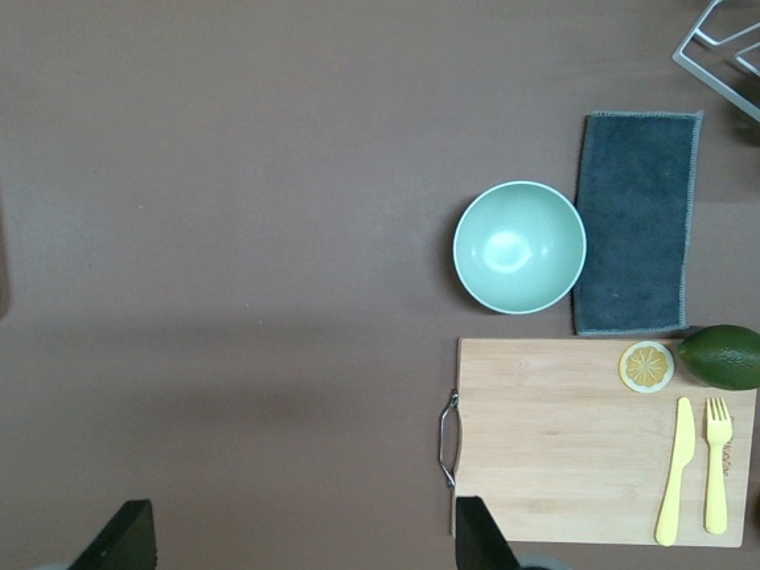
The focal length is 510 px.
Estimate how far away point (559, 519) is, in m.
0.585
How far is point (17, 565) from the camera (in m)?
0.631
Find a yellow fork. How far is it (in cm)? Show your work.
Pixel: (721, 430)
Endpoints: (717, 533), (719, 398)
Size in the image = sqrt((719 - 717)^2 + (533 - 398)^2) = 135 px
Actual size: about 15.7 cm
Depth = focal length * actual size / size in the image = 510 * 15.7 / 135 = 59.3 cm
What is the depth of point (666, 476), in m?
0.576
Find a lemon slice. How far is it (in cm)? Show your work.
Pixel: (646, 364)
Endpoints: (620, 366), (673, 366)
Size in the image = 673 - 620 = 53 px
Actual size: about 5.8 cm
Depth = focal length * actual size / size in the image = 510 * 5.8 / 53 = 55.8 cm
